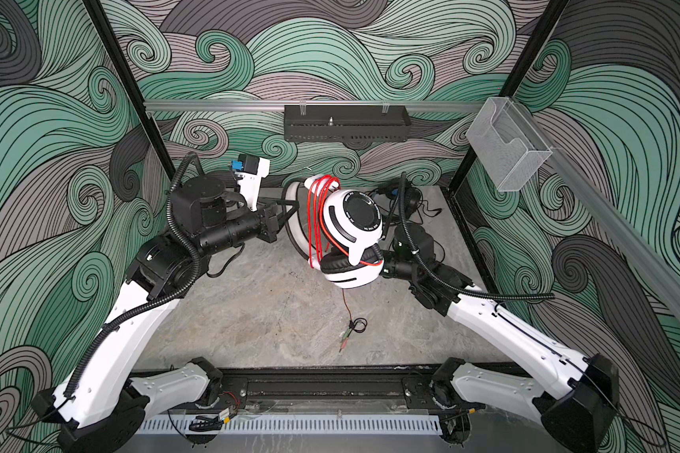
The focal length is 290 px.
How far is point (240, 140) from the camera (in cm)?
112.0
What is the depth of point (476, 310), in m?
0.49
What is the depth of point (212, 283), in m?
0.96
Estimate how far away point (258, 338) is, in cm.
84.5
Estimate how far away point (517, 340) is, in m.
0.44
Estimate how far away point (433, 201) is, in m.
1.22
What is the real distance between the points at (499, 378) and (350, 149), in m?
0.86
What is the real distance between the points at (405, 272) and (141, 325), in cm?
47.1
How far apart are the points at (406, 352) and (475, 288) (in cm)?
40.7
